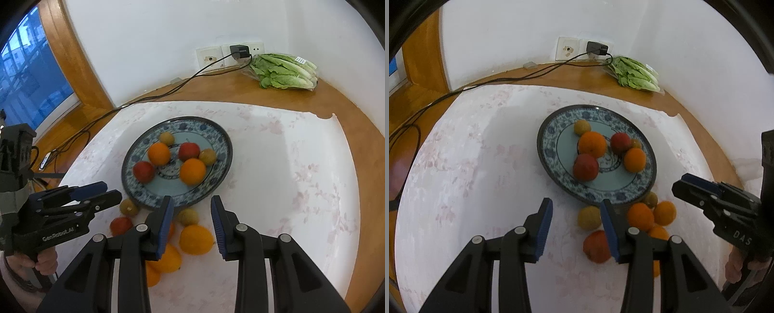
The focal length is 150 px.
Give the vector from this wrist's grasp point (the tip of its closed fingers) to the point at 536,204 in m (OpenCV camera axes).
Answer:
(-0.042, 0.008, 0.023)

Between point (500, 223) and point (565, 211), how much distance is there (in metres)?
0.072

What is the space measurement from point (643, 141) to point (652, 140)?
5.6 centimetres

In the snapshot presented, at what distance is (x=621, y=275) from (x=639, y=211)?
77mm

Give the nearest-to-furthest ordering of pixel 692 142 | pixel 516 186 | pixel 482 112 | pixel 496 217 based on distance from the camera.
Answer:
pixel 496 217, pixel 516 186, pixel 482 112, pixel 692 142

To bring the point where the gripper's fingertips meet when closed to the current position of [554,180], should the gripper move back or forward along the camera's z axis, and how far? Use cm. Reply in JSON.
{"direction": "forward", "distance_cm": 2.1}

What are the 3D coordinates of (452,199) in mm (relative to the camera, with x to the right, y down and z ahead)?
(-147, 41, 128)

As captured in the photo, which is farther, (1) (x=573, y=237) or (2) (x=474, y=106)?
(2) (x=474, y=106)

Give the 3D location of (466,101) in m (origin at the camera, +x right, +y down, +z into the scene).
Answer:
(-0.221, -0.128, 0.221)

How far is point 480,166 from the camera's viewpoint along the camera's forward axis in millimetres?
161

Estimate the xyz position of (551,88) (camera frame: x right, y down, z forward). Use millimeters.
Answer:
(-52, -171, 297)

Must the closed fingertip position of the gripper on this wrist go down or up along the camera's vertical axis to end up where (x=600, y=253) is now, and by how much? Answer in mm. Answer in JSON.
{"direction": "down", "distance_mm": 45}

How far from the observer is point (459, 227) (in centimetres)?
11.5

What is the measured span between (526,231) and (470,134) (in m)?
0.189

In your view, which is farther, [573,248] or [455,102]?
[455,102]

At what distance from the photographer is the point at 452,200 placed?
0.127 m

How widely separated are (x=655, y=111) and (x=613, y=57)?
230 mm

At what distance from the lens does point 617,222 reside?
0.085 meters

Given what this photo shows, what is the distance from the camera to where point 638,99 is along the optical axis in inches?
14.36

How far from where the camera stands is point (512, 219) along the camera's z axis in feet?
0.455

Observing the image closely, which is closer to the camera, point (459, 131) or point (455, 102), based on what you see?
point (459, 131)

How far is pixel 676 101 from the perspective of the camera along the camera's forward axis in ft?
1.604

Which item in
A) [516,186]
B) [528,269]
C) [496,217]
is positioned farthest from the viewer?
[516,186]

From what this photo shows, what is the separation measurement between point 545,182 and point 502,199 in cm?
5.4

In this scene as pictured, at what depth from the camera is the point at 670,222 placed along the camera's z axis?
0.153 meters

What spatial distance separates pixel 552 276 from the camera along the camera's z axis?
11.6 centimetres

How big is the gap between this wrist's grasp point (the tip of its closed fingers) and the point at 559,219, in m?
0.035
